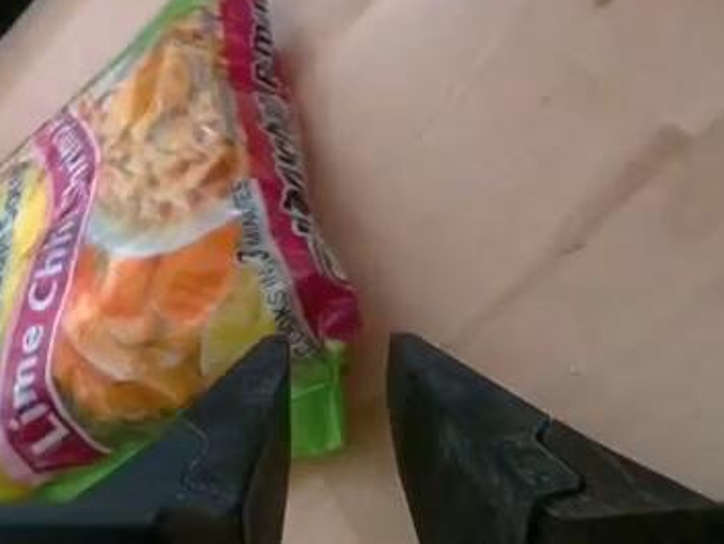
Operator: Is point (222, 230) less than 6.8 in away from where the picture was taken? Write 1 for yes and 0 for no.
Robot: 1
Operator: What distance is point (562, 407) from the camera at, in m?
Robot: ~0.113 m
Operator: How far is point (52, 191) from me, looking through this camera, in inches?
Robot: ~6.0 in
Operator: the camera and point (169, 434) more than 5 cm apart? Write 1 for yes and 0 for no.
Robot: 1
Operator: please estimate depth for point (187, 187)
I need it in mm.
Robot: ~128 mm
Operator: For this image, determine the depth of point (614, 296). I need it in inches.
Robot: ~4.6 in
